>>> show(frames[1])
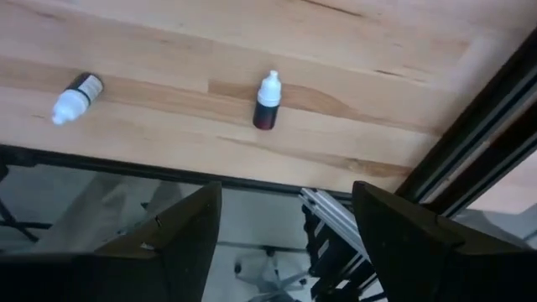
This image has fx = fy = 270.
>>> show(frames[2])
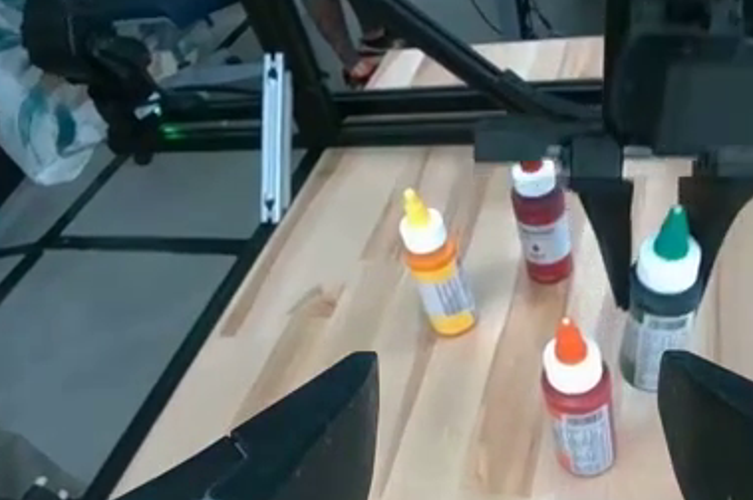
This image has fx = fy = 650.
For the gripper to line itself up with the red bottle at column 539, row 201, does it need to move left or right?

Right.

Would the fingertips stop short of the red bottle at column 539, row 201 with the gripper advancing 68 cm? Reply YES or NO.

NO.

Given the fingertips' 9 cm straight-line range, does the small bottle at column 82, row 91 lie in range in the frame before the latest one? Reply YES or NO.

NO.

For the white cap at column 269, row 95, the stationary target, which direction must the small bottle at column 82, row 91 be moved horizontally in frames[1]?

Right.

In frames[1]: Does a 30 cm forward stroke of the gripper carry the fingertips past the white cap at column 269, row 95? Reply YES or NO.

YES.

